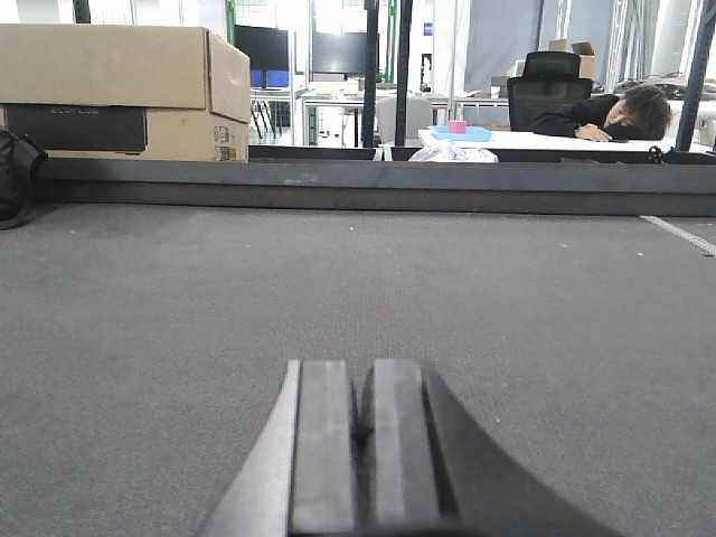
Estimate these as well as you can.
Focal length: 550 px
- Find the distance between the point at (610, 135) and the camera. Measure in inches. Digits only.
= 88.9
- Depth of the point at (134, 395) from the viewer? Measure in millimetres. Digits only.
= 397
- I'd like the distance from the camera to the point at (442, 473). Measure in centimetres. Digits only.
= 7.7
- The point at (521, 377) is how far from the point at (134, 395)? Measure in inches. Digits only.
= 11.4
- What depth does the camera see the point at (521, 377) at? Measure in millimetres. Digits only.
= 433
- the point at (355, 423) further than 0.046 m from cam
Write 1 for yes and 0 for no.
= 1
